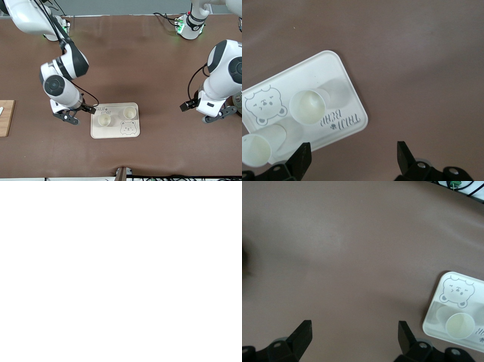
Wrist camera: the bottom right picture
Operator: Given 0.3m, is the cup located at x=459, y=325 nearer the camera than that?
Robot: No.
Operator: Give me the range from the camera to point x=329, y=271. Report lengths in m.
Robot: 0.471m.
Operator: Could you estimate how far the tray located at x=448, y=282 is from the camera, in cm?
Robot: 45.8cm.
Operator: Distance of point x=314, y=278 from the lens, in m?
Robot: 0.475m.
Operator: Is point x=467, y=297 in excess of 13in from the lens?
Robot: Yes.
